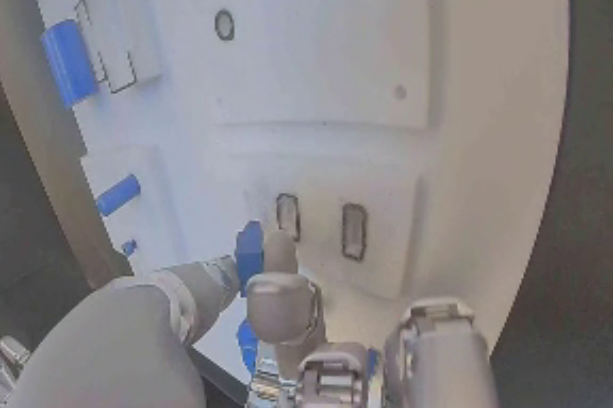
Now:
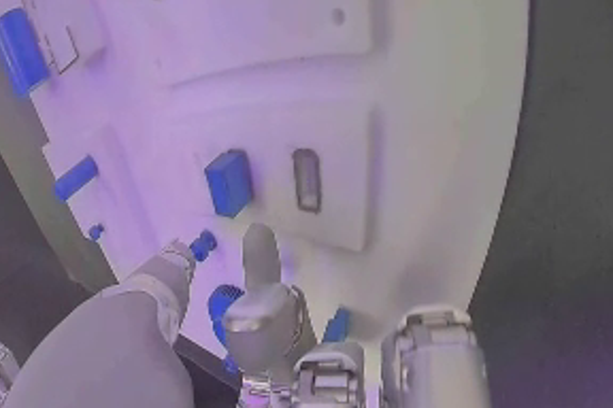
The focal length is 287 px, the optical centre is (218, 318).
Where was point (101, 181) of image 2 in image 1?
[141, 201]
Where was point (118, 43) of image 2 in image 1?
[175, 73]
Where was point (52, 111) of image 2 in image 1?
[94, 126]
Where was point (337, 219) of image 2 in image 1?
[378, 270]
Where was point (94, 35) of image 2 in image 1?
[152, 61]
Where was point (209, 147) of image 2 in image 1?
[260, 188]
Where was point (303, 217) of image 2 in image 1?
[346, 264]
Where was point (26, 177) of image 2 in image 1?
[57, 184]
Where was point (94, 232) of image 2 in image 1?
[127, 248]
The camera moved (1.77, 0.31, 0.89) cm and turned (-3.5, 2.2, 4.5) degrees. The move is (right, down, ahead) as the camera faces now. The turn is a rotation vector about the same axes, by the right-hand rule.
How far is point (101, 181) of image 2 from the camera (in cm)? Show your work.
Same point in image 1: (141, 201)
Lens distortion: too large to triangulate
Depth: about 22.8 cm
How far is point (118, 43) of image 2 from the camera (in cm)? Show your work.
Same point in image 1: (175, 73)
Lens distortion: too large to triangulate
Depth: about 13.6 cm
